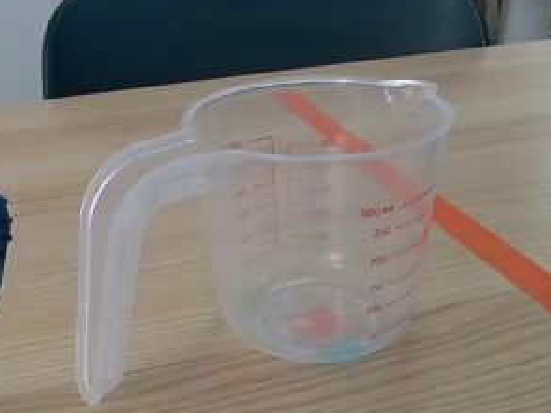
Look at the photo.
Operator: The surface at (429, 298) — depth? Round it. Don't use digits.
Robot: thirty-one centimetres
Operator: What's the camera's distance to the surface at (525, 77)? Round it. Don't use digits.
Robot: sixty-two centimetres
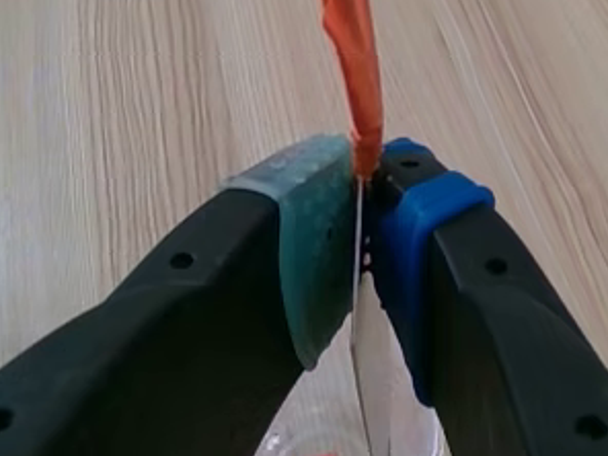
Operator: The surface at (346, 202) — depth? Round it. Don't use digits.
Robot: twelve centimetres
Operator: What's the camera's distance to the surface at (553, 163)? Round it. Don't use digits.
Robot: forty-five centimetres
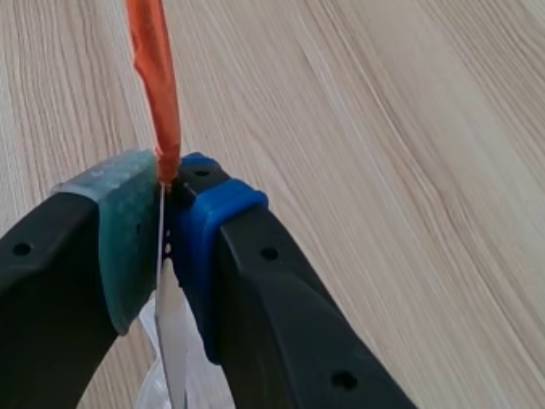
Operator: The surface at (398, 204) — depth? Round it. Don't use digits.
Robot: forty-three centimetres
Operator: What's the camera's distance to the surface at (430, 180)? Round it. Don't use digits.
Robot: forty-four centimetres
